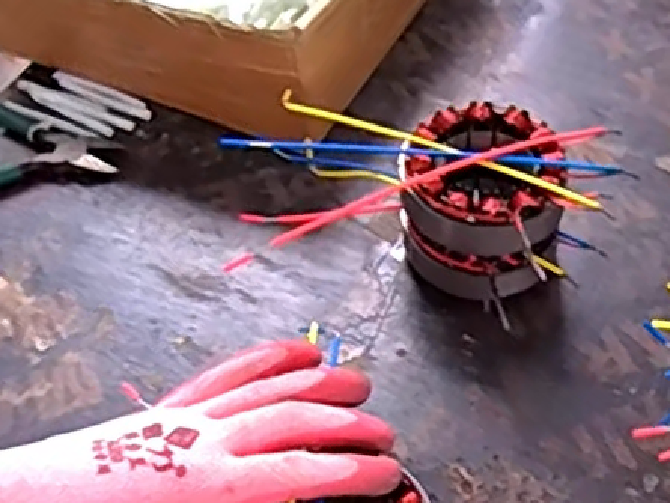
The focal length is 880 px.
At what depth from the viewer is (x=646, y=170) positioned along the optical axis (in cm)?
54.9

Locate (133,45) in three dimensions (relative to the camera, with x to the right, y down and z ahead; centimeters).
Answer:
(-11.4, -11.9, 56.4)

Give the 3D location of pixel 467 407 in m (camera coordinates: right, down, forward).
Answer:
(0.068, 0.080, 0.442)

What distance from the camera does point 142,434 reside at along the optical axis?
14.61 inches

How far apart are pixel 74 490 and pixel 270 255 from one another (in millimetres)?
197

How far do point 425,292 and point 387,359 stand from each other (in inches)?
1.91

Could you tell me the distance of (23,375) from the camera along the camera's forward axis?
1.570ft

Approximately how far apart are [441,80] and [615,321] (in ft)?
0.720

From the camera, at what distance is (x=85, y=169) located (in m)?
0.557

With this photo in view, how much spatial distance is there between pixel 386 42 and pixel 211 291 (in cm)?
22.2

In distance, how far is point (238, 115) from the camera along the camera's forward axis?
56.3cm

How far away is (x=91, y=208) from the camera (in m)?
0.545

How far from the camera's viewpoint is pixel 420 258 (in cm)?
50.0

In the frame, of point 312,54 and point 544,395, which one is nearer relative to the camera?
point 544,395

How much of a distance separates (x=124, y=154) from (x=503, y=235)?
244 millimetres

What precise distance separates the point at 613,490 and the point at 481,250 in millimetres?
139

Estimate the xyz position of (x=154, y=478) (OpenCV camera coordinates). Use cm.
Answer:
(-6.8, 8.8, 35.1)

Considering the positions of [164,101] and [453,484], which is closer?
[453,484]

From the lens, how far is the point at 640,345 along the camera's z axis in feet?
1.501

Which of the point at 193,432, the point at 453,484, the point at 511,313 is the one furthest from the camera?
the point at 511,313

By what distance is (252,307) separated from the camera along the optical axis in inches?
19.49

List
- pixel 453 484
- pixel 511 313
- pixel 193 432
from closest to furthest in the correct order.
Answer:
pixel 193 432, pixel 453 484, pixel 511 313
